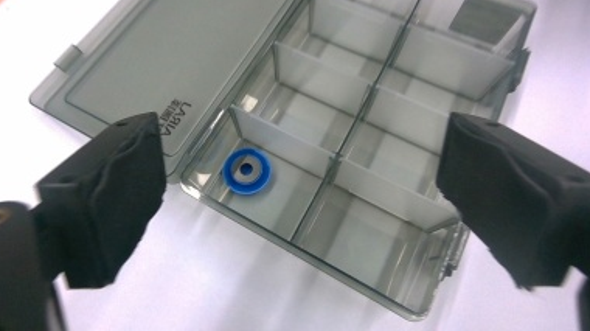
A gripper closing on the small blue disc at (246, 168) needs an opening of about 2.8 cm.
